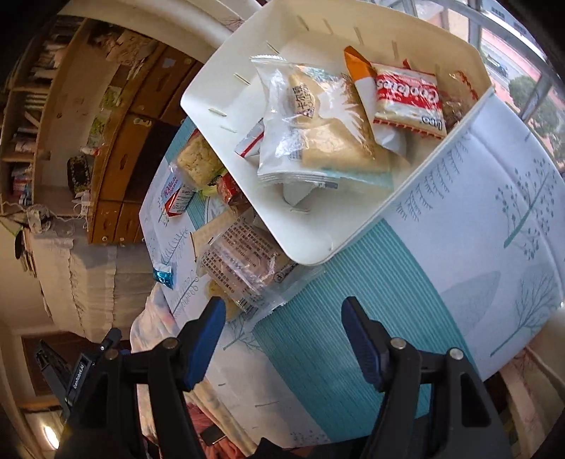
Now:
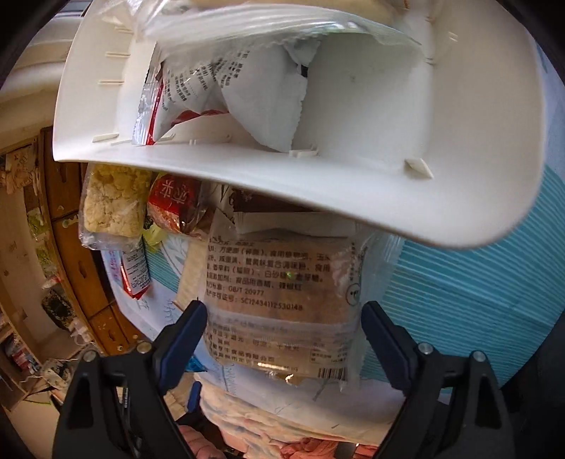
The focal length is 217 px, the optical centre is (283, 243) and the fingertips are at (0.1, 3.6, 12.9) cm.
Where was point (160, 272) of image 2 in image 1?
[194, 211]
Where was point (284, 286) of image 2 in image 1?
[255, 253]
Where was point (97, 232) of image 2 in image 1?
[181, 167]
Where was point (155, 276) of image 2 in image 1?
[189, 211]
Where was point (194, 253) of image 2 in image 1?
[224, 216]
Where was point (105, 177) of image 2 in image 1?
[206, 145]
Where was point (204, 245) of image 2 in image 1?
[233, 217]
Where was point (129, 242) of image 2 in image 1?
[194, 186]
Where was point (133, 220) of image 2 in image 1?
[205, 177]
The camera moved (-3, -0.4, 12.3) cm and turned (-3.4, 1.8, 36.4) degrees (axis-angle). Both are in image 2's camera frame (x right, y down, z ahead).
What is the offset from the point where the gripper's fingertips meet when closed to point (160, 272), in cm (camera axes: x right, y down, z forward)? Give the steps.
Match in image 1: (194, 211)
Lens distortion: too large to triangulate
Depth ≈ 22.3 cm
Right of the camera ≈ -14.4 cm
Down from the camera ≈ 3.4 cm
Offset = (right, down, depth) - fingertips = (-14.4, 3.4, 22.3) - (0.1, 3.6, 12.9) = (-14.5, -0.2, 9.4) cm
Between the fingers? no
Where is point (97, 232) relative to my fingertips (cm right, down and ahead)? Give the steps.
Match in image 1: (181, 167)
Lens distortion: too large to triangulate
Depth ≈ 13.0 cm
Right of the camera ≈ -15.4 cm
Down from the camera ≈ -0.9 cm
Offset = (right, down, depth) - fingertips = (-15.4, -0.9, 13.0) - (0.1, 3.6, 12.9) = (-15.5, -4.5, 0.1) cm
Between the fingers? no
